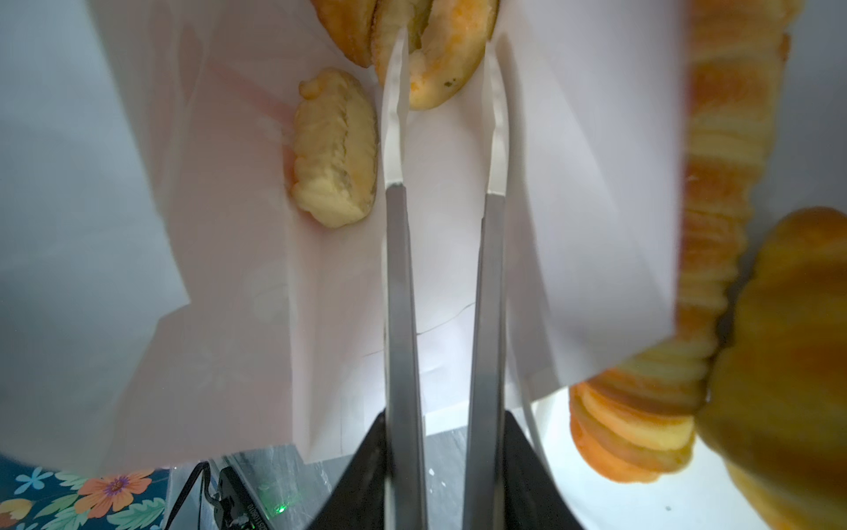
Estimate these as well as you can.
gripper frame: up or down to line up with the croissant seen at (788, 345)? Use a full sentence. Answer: In the gripper's frame, the vertical direction toward the croissant seen at (788, 345) is up.
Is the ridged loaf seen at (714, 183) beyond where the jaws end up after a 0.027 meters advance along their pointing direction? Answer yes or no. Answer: Yes.
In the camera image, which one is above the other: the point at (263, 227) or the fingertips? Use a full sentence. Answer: The point at (263, 227) appears above the fingertips in the camera image.
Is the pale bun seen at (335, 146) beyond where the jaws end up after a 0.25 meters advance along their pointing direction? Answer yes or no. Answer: No.
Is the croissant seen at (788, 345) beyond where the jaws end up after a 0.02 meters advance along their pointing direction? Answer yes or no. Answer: No.
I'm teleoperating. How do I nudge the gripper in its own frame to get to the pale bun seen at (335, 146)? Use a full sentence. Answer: Measured from the fingertips in the tool frame, the pale bun seen at (335, 146) lies 0.062 meters left, 0.063 meters up and 0.125 meters forward.
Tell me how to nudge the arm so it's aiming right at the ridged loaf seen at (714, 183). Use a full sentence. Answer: To point right at the ridged loaf seen at (714, 183), I need to shift 0.101 meters right and 0.061 meters up.
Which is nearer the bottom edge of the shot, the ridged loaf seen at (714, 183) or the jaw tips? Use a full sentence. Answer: The jaw tips are closer to the bottom edge than the ridged loaf seen at (714, 183).
